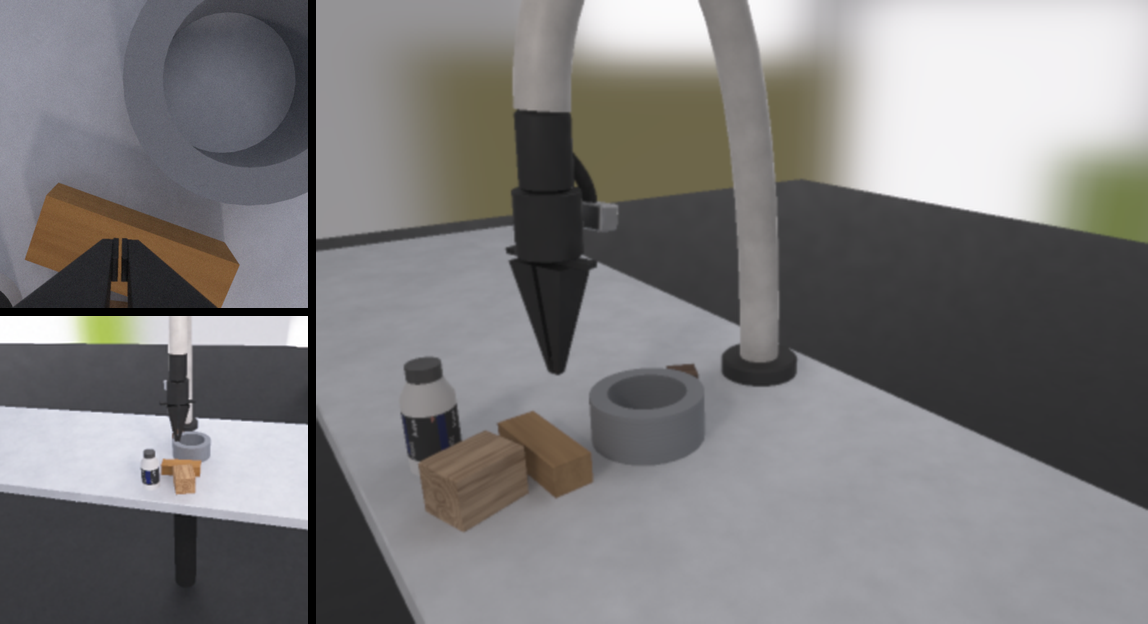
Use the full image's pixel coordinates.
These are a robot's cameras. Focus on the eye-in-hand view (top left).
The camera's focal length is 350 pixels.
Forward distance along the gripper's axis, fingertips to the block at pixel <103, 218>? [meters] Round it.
0.05 m
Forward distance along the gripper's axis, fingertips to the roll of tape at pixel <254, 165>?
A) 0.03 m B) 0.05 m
A) 0.03 m
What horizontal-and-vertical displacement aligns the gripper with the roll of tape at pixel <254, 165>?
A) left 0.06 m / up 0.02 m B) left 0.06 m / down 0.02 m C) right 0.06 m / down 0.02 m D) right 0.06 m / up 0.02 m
D) right 0.06 m / up 0.02 m
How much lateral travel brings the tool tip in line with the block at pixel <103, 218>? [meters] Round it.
left 0.01 m
